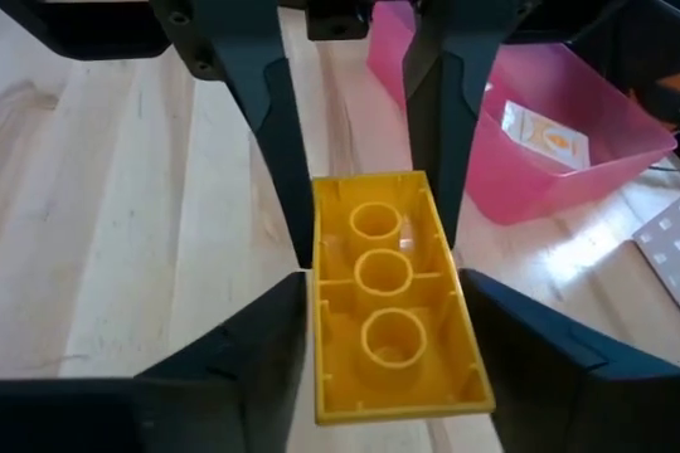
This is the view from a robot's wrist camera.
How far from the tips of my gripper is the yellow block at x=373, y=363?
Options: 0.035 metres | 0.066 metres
0.035 metres

